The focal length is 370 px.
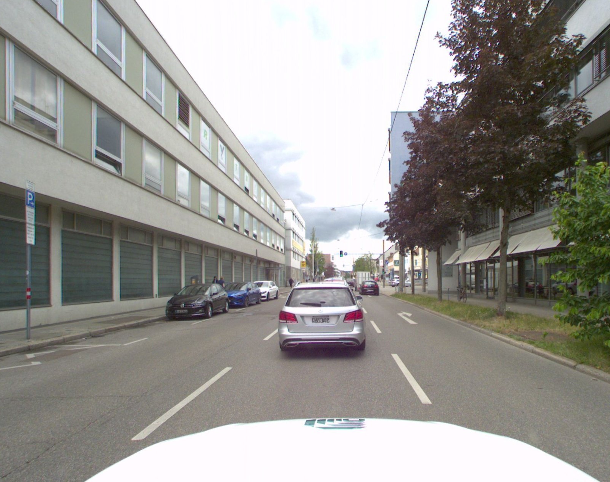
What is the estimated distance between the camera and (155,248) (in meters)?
20.1

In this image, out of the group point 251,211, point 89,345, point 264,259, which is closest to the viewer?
point 89,345

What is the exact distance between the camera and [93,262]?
15381mm

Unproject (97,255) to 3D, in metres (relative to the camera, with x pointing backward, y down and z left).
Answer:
(-15.59, 0.65, 8.34)

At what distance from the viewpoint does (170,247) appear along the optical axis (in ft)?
71.6

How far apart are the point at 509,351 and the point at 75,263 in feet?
48.1

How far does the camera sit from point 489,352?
737 cm

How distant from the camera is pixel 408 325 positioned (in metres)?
11.8

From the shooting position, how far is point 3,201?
1189 centimetres

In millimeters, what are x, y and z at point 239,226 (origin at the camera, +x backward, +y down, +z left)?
(-33518, -1124, 5706)

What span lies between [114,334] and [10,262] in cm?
367

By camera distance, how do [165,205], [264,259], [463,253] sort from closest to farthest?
[165,205] < [463,253] < [264,259]

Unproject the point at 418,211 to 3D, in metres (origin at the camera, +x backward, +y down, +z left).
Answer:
(-22.44, -1.73, -6.97)

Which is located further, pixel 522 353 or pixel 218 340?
pixel 218 340

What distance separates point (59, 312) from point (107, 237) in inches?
152

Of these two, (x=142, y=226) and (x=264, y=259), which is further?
(x=264, y=259)

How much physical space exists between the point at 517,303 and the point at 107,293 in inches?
818

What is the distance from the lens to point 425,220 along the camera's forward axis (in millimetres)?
19968

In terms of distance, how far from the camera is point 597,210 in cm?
582

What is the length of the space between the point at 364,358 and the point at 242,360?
7.69 ft

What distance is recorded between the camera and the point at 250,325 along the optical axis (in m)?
12.4

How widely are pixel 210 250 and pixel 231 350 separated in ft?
68.5

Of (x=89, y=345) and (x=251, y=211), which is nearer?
(x=89, y=345)
